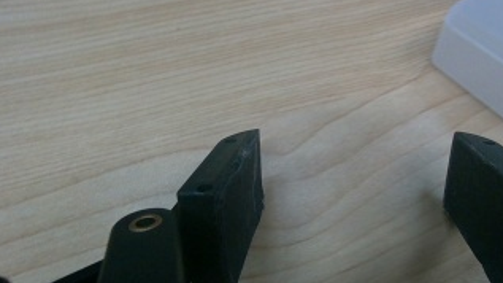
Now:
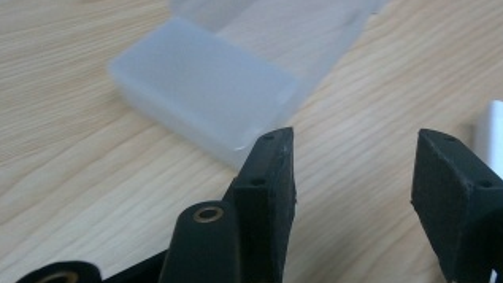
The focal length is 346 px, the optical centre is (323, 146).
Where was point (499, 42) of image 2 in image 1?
out of view
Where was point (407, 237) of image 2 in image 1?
out of view
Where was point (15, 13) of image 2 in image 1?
out of view
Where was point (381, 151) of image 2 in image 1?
out of view
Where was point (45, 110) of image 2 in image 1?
[338, 52]
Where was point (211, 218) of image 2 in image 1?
on the gripper
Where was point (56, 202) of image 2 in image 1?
[364, 165]
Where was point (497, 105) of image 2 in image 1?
out of view
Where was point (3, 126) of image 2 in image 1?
[299, 62]
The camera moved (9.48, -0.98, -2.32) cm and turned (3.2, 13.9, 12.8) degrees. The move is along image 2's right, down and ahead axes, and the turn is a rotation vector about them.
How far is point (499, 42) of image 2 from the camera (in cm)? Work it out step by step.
In image 1: out of view, so can't triangulate
Estimated depth: about 21.7 cm
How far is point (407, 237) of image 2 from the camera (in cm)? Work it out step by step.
In image 1: out of view, so can't triangulate
Estimated depth: about 14.3 cm
